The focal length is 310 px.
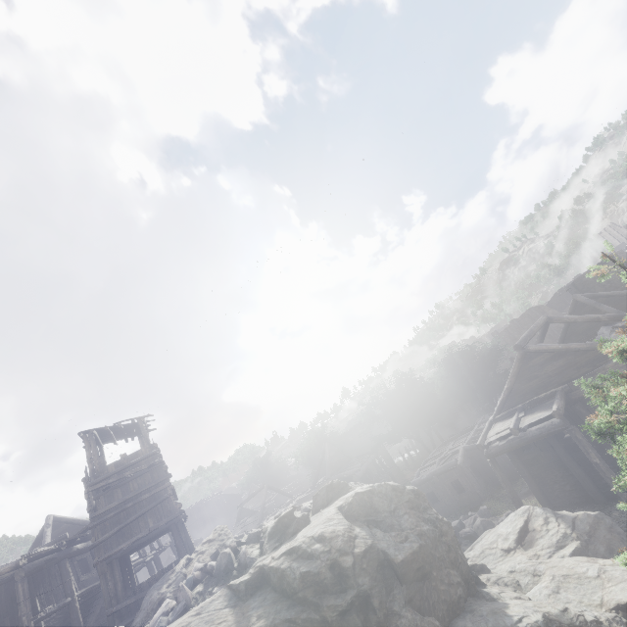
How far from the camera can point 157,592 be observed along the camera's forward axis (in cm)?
1188

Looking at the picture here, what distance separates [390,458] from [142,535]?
39861 millimetres

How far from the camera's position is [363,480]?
122ft

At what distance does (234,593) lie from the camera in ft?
26.2

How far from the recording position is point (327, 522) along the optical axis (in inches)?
342

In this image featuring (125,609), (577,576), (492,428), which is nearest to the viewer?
(577,576)

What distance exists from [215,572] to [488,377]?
35.2 metres

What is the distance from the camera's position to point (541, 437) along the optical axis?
14875 mm

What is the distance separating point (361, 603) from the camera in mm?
6957

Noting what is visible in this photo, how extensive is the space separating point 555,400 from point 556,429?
1.44 m

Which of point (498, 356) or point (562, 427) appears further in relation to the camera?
point (498, 356)

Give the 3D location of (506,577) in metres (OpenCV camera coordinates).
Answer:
(6.66, 9.09, 10.79)

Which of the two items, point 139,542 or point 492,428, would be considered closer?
point 139,542

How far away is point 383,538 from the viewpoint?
8.27 meters

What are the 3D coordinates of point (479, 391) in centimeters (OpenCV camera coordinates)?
(1748, 820, 3300)

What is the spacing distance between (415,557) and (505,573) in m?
6.19

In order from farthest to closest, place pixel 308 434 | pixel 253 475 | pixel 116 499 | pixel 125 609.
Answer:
pixel 253 475 > pixel 308 434 > pixel 116 499 > pixel 125 609

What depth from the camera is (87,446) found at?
1648 cm

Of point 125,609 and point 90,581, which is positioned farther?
point 90,581

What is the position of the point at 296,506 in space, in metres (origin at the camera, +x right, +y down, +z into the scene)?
(-0.71, 8.01, 12.98)

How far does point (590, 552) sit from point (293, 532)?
36.0ft

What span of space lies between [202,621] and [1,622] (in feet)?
55.5

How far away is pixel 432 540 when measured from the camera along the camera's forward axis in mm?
9008
